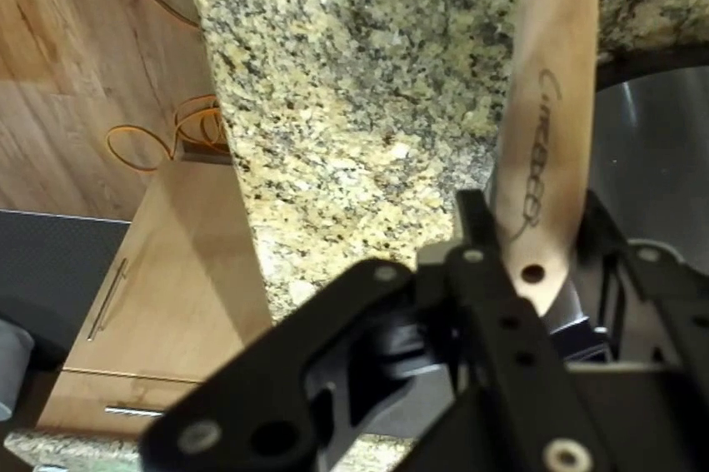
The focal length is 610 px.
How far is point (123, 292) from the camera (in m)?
1.416
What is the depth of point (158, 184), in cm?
166.4
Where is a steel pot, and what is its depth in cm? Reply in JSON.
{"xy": [683, 157], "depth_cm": 29.7}
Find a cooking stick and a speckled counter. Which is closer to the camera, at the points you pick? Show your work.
Cooking stick: at (553, 75), depth ≈ 14.6 cm
Speckled counter: at (357, 83), depth ≈ 41.5 cm
Compare the depths: 14.6 < 41.5
Answer: cooking stick
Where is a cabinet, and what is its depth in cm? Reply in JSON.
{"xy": [170, 275], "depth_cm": 145.7}
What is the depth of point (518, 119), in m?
0.150
